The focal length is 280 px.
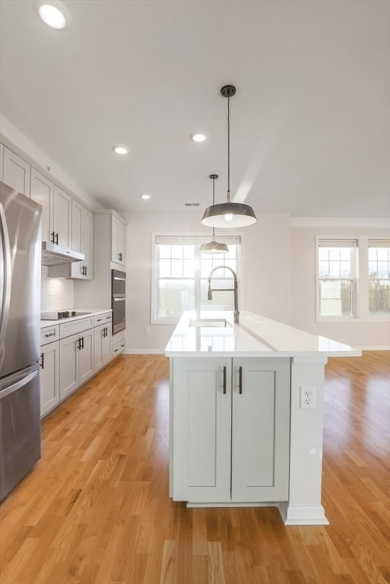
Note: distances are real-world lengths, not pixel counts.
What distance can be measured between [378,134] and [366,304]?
3.96 metres

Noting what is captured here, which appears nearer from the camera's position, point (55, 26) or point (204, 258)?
point (55, 26)

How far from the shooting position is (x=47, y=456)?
6.58 ft

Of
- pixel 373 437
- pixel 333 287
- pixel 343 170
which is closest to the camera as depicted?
pixel 373 437

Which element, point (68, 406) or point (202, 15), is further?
point (68, 406)

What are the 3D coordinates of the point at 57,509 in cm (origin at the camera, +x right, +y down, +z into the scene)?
(-75, 119, 151)

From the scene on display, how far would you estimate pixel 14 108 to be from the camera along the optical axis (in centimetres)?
226

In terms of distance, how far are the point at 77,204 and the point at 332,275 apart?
5053 mm

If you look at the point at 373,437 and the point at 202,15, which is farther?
the point at 373,437

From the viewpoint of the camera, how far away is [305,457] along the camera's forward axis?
1.39m

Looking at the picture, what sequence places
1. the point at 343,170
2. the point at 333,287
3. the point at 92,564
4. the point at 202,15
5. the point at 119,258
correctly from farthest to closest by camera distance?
the point at 333,287
the point at 119,258
the point at 343,170
the point at 202,15
the point at 92,564

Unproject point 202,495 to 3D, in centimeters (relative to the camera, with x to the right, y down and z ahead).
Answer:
(4, 106, 144)

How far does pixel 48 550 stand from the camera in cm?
127

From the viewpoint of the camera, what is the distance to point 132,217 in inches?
208

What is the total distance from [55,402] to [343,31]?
356cm

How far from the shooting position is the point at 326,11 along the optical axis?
1.46 m

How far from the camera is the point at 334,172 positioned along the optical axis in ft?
11.8

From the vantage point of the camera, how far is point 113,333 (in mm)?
4508

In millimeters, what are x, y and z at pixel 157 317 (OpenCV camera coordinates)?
(-726, 491, 5320)

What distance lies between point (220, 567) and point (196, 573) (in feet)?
0.36

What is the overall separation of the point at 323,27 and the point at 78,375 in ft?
11.9

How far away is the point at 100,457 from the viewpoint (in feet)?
6.53

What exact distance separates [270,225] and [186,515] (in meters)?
4.87
